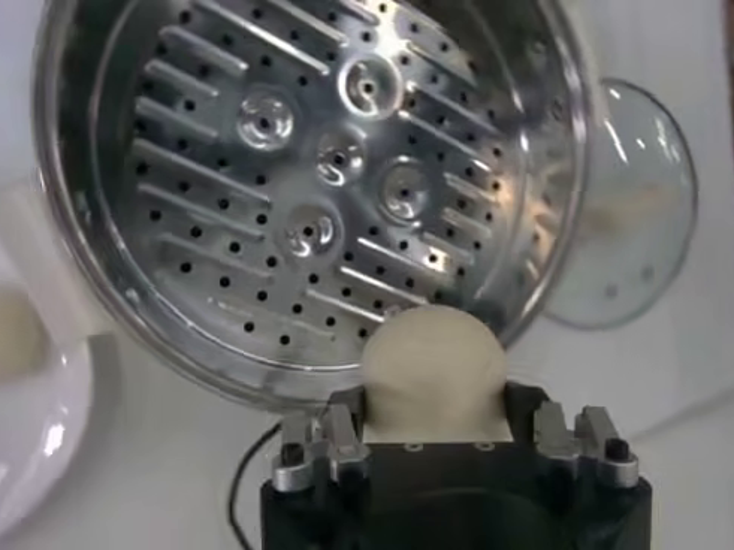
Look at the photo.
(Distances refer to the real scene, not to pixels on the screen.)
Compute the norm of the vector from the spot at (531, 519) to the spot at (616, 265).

50.8 centimeters

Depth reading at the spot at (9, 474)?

43.2 centimeters

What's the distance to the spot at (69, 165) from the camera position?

24.7 centimeters

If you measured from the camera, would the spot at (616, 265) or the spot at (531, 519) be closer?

The spot at (531, 519)

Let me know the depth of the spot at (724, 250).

60.4 centimeters

